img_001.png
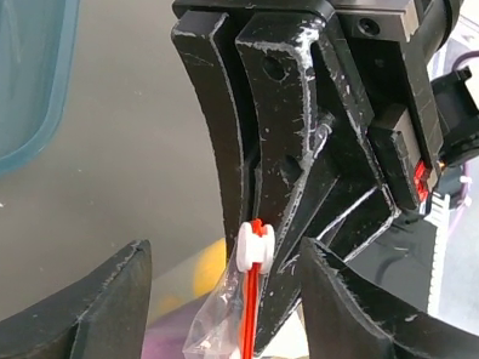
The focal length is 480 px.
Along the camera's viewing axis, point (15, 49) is 47.2 centimetres out.
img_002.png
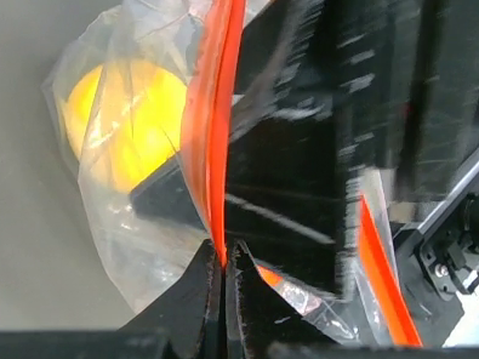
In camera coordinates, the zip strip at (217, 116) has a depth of 11.9 centimetres.
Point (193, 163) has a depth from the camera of 13.2 centimetres.
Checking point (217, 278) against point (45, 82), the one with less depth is point (217, 278).
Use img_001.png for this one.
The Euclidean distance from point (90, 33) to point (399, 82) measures 44.5 centimetres.
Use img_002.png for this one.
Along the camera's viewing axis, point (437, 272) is 48.5 centimetres out.
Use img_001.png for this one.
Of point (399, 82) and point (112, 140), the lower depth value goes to point (399, 82).
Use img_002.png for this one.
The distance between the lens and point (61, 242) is 30.1 centimetres.
